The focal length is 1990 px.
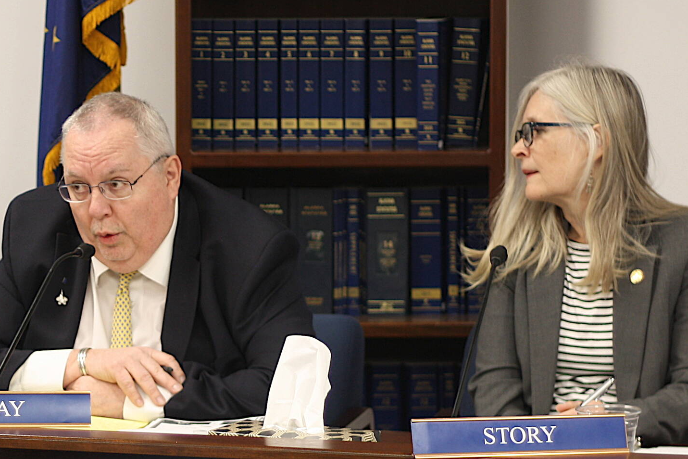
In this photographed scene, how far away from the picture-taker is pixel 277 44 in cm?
564

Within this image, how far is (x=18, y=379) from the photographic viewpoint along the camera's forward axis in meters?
3.78

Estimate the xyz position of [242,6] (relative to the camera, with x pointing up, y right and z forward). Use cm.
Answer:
(70, -32, 619)

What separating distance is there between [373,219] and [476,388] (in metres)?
1.60

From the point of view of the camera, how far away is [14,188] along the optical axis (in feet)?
20.4

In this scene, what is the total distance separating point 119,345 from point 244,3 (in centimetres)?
230

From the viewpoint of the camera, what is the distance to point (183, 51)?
17.9 feet

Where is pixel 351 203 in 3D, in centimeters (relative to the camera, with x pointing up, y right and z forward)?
(8, 2, 571)

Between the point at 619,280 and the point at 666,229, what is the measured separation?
0.15 meters

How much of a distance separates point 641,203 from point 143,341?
1.07 metres

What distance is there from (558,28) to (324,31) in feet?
2.67

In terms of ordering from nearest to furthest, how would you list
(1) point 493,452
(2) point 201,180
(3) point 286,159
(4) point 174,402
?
(1) point 493,452, (4) point 174,402, (2) point 201,180, (3) point 286,159

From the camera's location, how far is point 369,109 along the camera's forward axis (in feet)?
18.6

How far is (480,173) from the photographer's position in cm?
598

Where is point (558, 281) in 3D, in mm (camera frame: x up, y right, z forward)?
(-107, 442, 4094)

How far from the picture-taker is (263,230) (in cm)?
425

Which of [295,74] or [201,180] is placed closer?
[201,180]

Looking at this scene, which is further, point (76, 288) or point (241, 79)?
point (241, 79)

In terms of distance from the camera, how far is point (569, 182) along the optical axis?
4.06m

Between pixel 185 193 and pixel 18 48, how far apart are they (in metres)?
1.97

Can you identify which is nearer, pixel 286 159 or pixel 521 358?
pixel 521 358

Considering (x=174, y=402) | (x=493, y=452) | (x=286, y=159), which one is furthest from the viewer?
(x=286, y=159)

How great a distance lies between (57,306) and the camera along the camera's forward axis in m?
4.11
